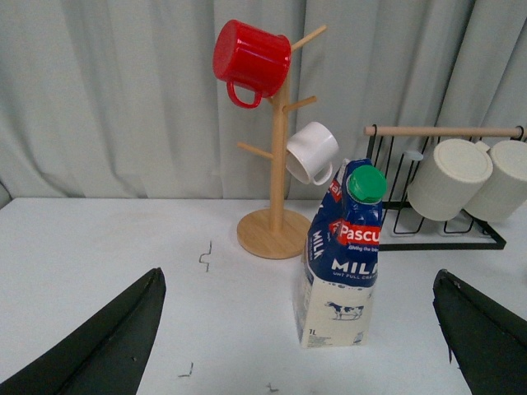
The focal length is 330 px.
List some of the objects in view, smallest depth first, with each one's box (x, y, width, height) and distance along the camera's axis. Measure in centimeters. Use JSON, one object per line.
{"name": "blue milk carton", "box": [293, 159, 93, 189], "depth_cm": 31.0}
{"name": "red mug", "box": [212, 20, 79, 89], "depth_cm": 35.2}
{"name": "white cup", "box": [408, 139, 85, 82], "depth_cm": 42.4}
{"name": "white cup", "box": [464, 140, 63, 81], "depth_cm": 43.4}
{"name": "white cup", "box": [286, 122, 52, 63], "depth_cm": 46.3}
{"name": "white curtain", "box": [0, 0, 527, 198], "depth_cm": 50.1}
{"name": "wooden mug tree", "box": [237, 26, 90, 233], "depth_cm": 52.3}
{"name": "black wire dish rack", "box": [364, 124, 163, 127], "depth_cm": 55.2}

